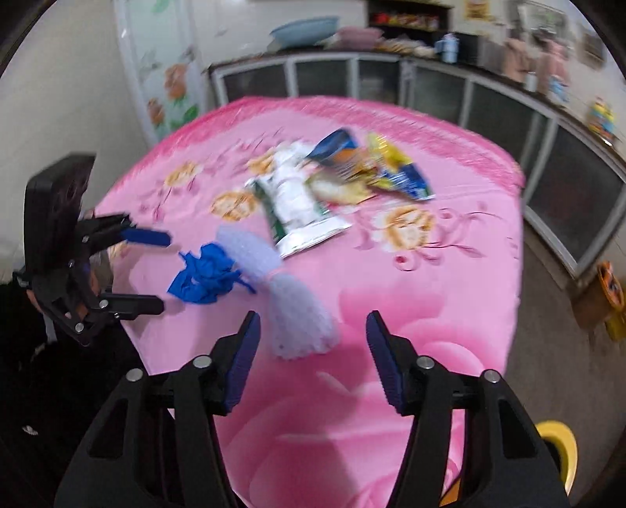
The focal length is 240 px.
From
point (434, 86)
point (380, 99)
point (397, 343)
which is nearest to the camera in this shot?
point (397, 343)

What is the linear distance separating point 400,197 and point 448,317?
0.186 meters

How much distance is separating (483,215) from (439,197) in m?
0.076

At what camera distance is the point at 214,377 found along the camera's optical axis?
0.233ft

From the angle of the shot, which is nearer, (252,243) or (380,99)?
(252,243)

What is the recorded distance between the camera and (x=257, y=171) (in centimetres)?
39.3

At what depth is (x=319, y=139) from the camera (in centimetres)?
46.5

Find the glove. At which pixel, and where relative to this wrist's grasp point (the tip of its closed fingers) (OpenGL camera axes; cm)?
(205,276), offset (-9.7, 1.7, -7.1)

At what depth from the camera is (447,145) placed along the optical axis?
44.3cm

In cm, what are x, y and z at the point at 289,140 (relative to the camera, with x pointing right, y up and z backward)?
(-5.1, 24.5, -47.5)

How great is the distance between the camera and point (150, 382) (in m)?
0.064

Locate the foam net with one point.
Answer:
[286, 301]

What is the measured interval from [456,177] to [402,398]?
0.411 meters

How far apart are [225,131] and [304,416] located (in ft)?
2.107

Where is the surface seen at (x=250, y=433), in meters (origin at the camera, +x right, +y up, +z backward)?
(-0.048, -0.137, -0.142)

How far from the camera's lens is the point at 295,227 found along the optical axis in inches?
9.79

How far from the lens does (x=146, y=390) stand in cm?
5.7

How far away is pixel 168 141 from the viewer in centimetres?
55.6

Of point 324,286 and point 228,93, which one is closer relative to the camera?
point 324,286
